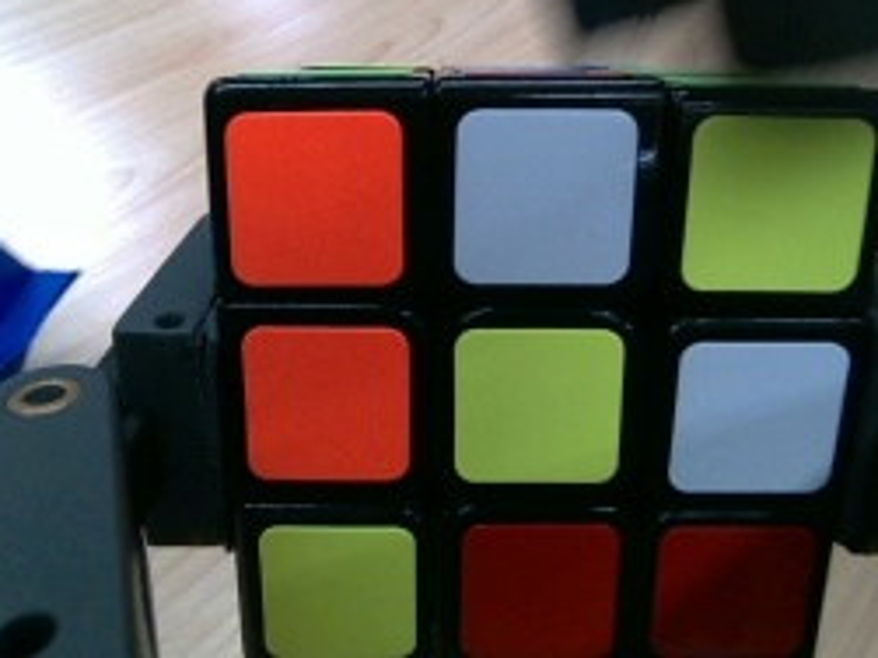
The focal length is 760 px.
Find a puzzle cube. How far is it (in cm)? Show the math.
Location: (543, 358)
Opposite edges: (218, 362), (865, 362)
Size in the image = 865 - 218 = 647 px
True size ≈ 6.3 cm
Distance = focal length · true size / size in the image = 760 · 6.3 / 647 = 7.4 cm
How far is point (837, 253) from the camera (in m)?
0.072
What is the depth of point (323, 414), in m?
0.076
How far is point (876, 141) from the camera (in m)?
0.070
